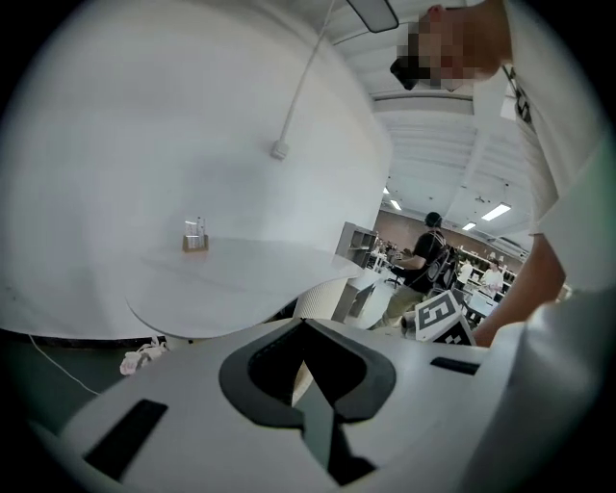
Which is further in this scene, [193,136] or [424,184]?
[424,184]

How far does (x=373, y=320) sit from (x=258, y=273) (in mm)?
2179

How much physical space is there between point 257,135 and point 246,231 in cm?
56.2

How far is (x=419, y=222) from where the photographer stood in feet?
15.718

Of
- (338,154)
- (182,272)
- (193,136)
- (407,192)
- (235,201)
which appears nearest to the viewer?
(182,272)

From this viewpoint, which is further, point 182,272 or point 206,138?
point 206,138

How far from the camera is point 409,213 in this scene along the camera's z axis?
4.849 meters

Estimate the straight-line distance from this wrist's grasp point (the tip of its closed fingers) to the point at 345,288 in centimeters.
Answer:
155.5

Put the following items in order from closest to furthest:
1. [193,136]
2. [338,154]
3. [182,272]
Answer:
[182,272]
[193,136]
[338,154]

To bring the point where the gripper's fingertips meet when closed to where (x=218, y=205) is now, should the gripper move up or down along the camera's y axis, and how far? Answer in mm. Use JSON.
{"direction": "up", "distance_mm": 275}

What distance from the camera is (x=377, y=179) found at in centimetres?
178.8

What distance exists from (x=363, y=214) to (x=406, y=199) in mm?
3719

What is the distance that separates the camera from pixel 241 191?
73.3 centimetres

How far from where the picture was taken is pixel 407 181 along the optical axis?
297.0 cm

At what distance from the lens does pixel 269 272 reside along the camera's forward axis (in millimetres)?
560

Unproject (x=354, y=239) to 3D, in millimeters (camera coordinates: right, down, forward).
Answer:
(599, -106, 1750)

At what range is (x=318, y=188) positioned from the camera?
3.665 ft

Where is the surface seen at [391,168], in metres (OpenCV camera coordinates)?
(1.849, -1.743, 2.674)

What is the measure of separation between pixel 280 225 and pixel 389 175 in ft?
11.319

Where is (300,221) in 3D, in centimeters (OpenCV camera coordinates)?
(-4.4, -20.2, 112.0)

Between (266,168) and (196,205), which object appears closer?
(196,205)

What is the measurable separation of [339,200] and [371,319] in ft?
6.028

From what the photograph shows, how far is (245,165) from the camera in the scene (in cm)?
69.3

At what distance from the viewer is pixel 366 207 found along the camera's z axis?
5.928ft

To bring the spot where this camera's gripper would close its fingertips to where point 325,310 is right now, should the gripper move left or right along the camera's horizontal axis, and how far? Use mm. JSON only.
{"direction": "right", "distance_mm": 134}

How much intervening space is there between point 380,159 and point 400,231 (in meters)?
4.516

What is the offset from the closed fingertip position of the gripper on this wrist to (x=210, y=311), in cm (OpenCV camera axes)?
(-23.0, 9.4, 17.4)
